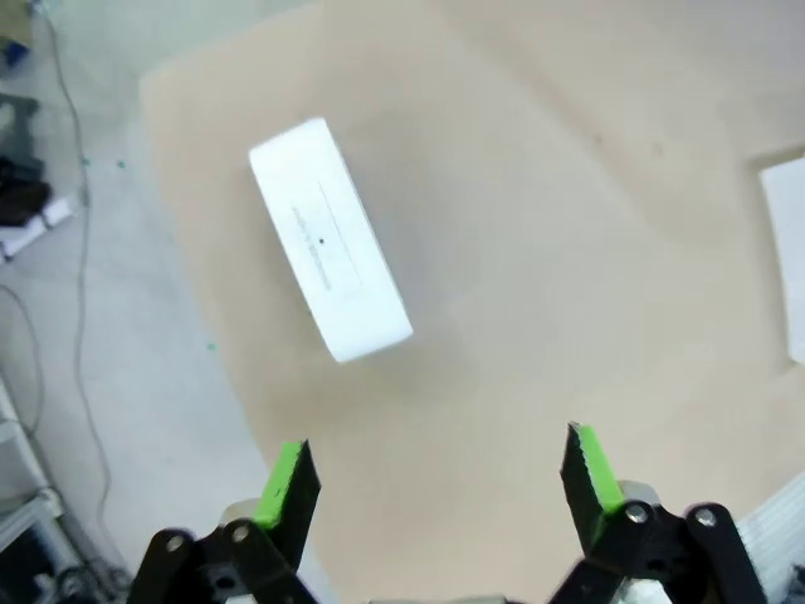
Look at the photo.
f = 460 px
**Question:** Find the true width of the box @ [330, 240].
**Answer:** Approximately 0.049 m.

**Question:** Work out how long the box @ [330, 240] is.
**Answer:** Looks like 0.134 m.

